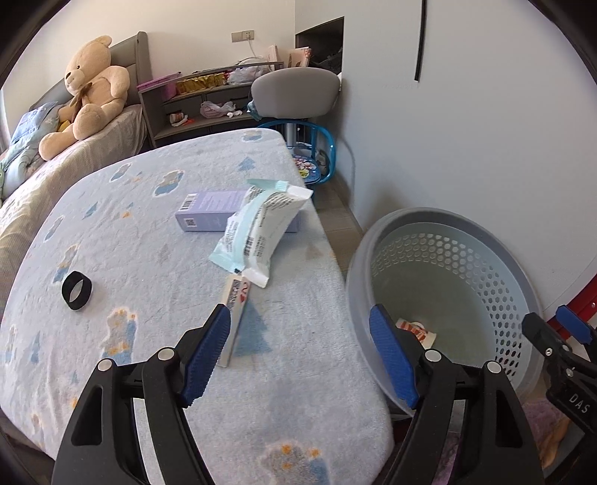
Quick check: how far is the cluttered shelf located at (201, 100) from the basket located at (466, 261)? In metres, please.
1.64 metres.
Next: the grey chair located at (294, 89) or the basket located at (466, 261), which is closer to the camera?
The basket.
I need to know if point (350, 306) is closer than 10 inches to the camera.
Yes.
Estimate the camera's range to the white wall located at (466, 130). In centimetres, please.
31 centimetres.
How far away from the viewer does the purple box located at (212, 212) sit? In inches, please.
10 inches.
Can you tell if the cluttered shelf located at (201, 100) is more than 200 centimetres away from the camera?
No.
